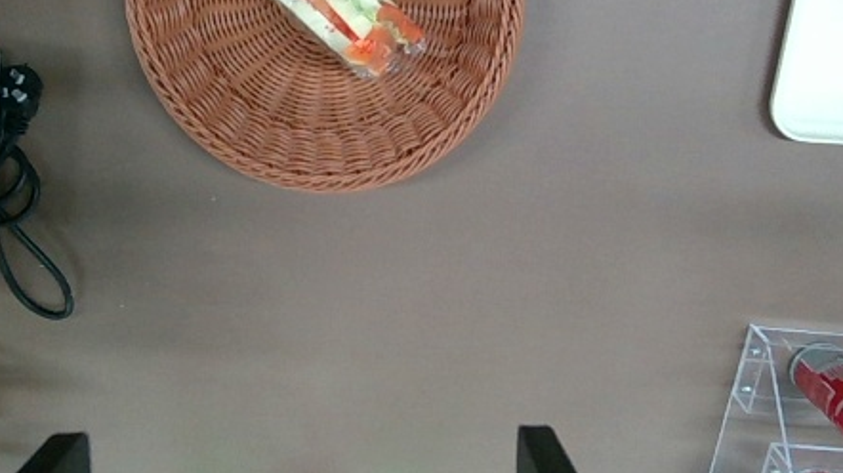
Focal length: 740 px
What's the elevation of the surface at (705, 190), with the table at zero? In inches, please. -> Approx. 0.0 inches.
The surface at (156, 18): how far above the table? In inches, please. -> Approx. 1.7 inches.
